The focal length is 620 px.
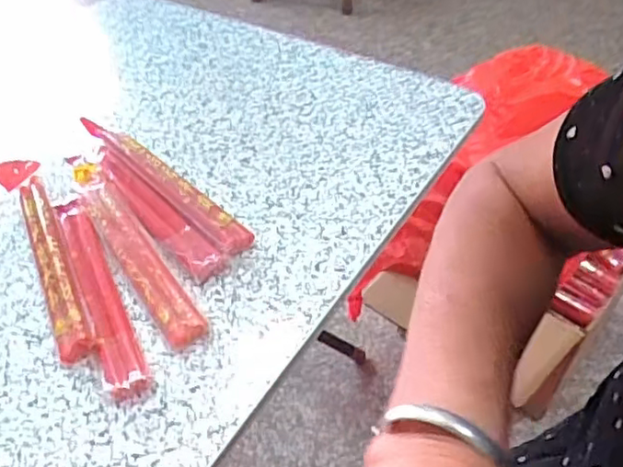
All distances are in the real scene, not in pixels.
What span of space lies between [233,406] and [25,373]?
20.0cm

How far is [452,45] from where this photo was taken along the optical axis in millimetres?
1985

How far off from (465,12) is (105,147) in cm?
156.1

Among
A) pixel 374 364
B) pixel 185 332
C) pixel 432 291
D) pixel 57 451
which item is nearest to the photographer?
pixel 432 291

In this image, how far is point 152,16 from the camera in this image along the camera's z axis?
96.4 cm

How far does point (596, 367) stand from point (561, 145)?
3.386 feet

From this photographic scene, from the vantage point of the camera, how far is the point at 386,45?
196.9 centimetres

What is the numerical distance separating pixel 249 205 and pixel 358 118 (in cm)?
19.6

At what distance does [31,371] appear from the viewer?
567 millimetres

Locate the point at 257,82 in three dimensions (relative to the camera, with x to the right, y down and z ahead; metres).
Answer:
(-0.074, -0.207, 0.851)

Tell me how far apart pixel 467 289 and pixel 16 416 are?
1.374 ft

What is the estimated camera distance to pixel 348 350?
127.7 centimetres

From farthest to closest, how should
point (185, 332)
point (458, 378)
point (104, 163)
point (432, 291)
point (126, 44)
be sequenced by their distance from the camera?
1. point (126, 44)
2. point (104, 163)
3. point (185, 332)
4. point (432, 291)
5. point (458, 378)

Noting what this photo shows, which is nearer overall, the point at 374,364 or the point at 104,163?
the point at 104,163

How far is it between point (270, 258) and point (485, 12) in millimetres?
1622

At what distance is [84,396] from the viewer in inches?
21.45

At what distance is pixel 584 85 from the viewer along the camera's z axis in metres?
1.067

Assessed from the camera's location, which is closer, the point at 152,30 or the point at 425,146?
the point at 425,146

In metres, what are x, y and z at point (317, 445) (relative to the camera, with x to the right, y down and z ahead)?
(0.010, 0.389, 1.145)

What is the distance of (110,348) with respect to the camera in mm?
562

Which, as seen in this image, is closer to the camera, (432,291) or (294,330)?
(432,291)

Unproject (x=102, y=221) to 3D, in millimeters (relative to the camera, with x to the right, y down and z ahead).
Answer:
(-223, -13, 658)

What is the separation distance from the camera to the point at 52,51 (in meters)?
1.266
